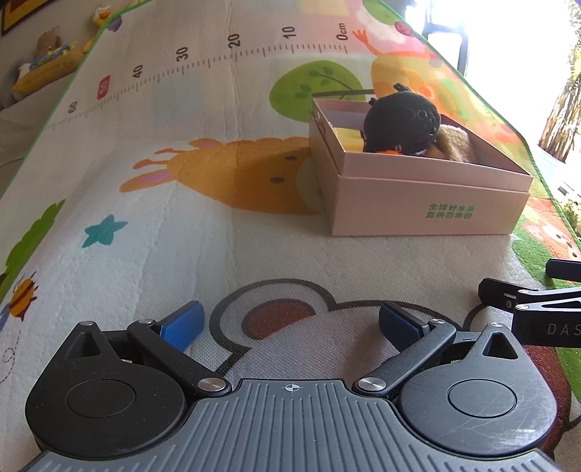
Between the colourful play mat located at column 181, row 182 and the pink cardboard box located at column 428, row 203, the one more in the foreground is the pink cardboard box.
Between the spot at pixel column 362, row 204 and the tan fuzzy toy located at column 455, row 143, the one more in the foreground is the spot at pixel column 362, row 204.
Between the black plush cat located at column 401, row 125 and the spot at pixel column 360, row 57, the one more in the foreground is the black plush cat located at column 401, row 125.
Between the spot at pixel column 137, row 286 and the spot at pixel column 325, row 216, the one more in the foreground is the spot at pixel column 137, row 286.
Between the spot at pixel column 198, row 112 and the spot at pixel column 452, row 313, the one more in the foreground is the spot at pixel column 452, row 313.
